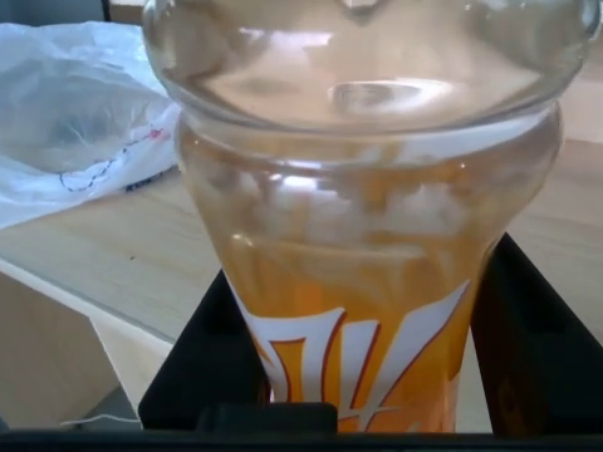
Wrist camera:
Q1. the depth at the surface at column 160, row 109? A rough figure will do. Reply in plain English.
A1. The distance between the camera and the surface at column 160, row 109 comes out to 640 millimetres.

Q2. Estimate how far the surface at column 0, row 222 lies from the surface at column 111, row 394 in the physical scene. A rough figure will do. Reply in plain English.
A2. The straight-line distance between the surface at column 111, row 394 and the surface at column 0, row 222 is 1110 millimetres.

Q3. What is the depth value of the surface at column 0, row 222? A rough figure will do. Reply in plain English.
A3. The surface at column 0, row 222 is at a depth of 451 millimetres.

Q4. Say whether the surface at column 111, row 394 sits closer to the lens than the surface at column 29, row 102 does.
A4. No

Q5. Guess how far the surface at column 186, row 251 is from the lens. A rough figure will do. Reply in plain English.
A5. The distance between the camera and the surface at column 186, row 251 comes out to 394 millimetres.

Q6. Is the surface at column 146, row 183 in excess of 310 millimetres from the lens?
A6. Yes

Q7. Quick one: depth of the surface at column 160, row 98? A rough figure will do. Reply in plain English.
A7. The camera is separated from the surface at column 160, row 98 by 627 millimetres.

